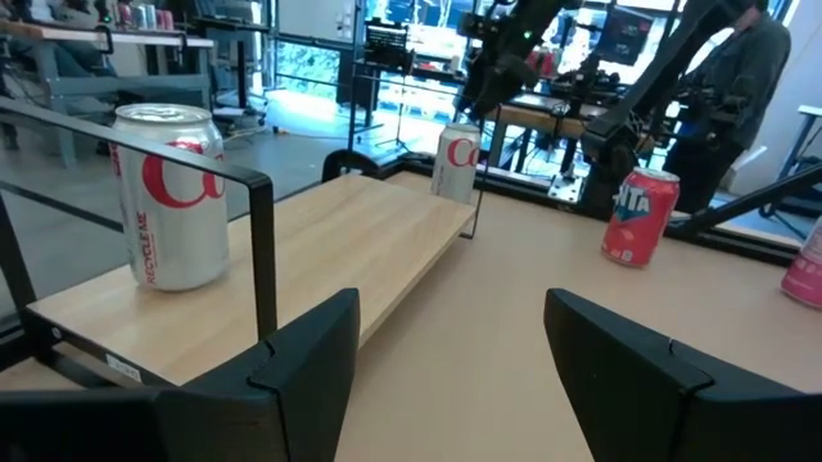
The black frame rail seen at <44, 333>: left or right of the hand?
Left.
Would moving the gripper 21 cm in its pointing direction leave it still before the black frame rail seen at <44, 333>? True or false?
False.
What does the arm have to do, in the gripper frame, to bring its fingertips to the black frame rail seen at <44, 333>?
26.0 cm left, then 10.1 cm down, then 14.0 cm forward.
